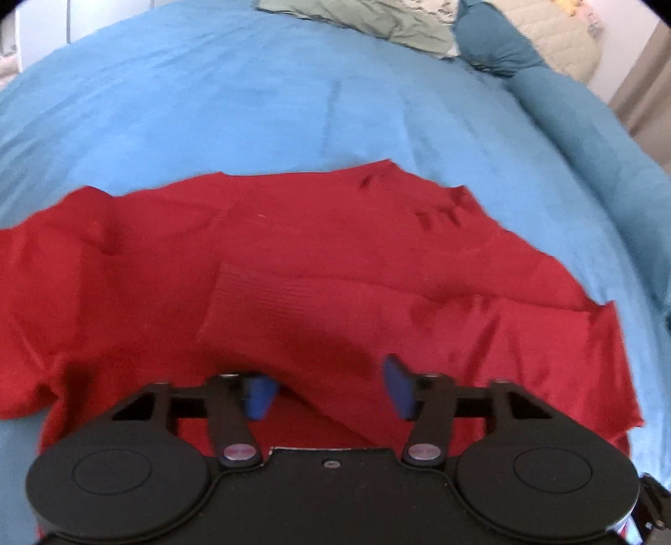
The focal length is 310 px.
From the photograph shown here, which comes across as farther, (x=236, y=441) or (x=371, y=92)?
(x=371, y=92)

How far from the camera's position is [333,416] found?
5.77 inches

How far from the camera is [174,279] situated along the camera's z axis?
6.23 inches

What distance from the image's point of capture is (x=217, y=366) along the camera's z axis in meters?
0.143

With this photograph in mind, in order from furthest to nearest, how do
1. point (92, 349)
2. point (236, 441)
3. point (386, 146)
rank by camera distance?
point (386, 146), point (92, 349), point (236, 441)

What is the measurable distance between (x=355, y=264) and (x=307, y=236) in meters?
0.036

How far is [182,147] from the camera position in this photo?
0.221 meters

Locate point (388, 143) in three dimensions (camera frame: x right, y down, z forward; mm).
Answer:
(60, -161, 313)

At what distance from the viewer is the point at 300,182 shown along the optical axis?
8.98 inches

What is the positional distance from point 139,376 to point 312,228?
5.54 inches

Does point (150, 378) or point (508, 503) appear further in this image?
point (150, 378)

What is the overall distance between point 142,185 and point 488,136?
20.24 inches

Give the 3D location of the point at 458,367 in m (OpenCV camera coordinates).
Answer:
(0.079, 0.049, 0.182)

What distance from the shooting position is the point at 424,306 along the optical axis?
0.196 m

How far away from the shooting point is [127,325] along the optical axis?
0.137m

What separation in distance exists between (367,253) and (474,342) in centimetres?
9.5

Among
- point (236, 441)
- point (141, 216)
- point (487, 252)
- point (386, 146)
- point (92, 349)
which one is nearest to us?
point (236, 441)

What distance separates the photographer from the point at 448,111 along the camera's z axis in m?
0.447

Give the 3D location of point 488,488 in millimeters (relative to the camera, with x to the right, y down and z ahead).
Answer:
(30, 38, 46)

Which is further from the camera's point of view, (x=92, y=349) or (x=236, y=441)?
(x=92, y=349)

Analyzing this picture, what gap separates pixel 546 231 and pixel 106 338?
44.6 cm

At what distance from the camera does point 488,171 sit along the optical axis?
35.8 centimetres

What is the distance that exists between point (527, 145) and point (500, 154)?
0.178m
